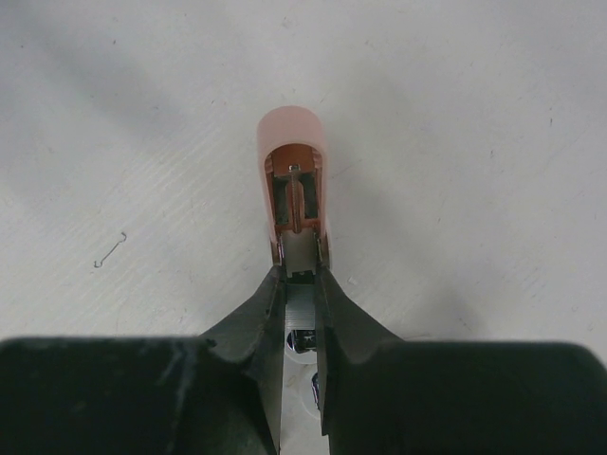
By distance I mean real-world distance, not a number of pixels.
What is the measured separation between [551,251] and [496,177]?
1.79 inches

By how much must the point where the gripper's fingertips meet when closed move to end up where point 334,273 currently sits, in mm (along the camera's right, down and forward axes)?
(15, 3, 26)

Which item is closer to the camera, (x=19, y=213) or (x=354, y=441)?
(x=354, y=441)

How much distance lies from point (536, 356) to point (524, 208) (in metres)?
0.173

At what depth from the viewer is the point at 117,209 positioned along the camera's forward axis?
0.568 feet

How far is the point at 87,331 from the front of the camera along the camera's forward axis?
17.0 cm

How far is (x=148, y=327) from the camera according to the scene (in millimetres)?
172

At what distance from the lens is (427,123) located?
180 millimetres

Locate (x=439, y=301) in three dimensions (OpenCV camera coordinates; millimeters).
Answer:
(65, 35, 177)

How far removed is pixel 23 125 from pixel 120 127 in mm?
46

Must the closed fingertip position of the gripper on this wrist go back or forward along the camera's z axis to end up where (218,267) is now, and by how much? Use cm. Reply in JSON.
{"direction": "forward", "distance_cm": 2.5}

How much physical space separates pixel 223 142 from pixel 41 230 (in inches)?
3.73

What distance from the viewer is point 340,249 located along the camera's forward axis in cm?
17.6

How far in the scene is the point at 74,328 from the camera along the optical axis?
0.558 ft

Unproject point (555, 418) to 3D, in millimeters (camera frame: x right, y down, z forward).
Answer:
(20, 15, 30)

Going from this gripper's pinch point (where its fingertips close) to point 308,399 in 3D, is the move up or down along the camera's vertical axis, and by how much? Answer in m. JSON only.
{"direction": "down", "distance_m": 0.062}

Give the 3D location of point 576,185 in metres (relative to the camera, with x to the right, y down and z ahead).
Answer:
(0.135, -0.022, 0.182)

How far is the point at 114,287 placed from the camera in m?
0.172

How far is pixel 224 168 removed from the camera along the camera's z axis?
176 mm

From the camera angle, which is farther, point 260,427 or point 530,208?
point 530,208

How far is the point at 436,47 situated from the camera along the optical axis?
0.598 feet

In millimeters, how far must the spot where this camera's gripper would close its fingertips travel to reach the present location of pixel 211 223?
54

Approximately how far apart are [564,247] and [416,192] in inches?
3.10

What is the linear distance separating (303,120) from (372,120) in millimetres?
78
